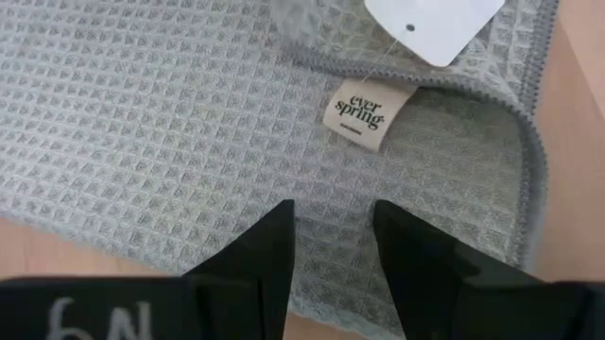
Query: Someone sees this photo reflected in a mirror. Which half, left or right, should they look at to find the part of the waffle-textured cloth at pixel (164,93)?
Result: right
Query: Was the camera aimed too far right to have the waffle-textured cloth at pixel (164,93) centred?
Result: yes
